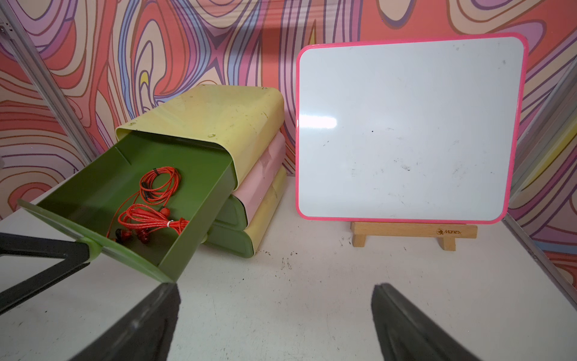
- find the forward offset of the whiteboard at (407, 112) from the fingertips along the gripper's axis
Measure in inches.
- 11.3 inches
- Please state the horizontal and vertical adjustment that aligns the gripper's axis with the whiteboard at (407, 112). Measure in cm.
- right 21.3 centimetres, then up 3.3 centimetres
